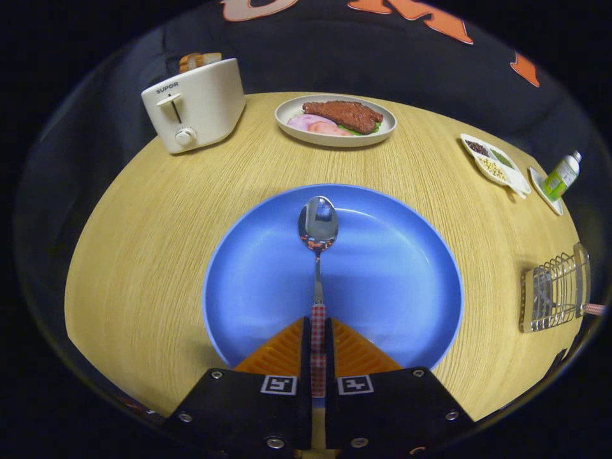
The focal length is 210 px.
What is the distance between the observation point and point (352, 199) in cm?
19.3

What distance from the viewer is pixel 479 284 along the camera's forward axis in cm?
15.5

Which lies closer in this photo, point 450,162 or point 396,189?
point 396,189

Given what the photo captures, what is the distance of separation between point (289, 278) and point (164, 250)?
147mm

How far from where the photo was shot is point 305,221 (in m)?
0.184

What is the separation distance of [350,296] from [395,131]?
1.056 ft

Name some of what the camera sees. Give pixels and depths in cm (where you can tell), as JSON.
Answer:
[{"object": "wire cutlery holder", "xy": [552, 293]}, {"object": "cream toaster", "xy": [195, 105], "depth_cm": 20.1}, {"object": "spoon", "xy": [317, 247], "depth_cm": 17.8}, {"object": "blue plate", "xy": [389, 274], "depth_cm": 16.5}]

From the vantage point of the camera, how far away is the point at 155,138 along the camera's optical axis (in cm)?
34.0

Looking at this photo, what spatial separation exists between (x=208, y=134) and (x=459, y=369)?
450mm

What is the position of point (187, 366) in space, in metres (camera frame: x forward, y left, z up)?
(0.127, 0.113, -0.141)

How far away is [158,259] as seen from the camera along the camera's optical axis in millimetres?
187

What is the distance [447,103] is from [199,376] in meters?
0.816

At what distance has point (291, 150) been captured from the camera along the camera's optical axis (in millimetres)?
273

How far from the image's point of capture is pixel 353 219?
0.638 feet

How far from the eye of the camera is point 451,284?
136mm

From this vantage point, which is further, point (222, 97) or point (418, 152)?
point (418, 152)

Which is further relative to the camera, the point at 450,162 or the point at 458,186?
the point at 450,162

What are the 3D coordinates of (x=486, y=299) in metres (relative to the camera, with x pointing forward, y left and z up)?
(0.145, -0.188, -0.082)
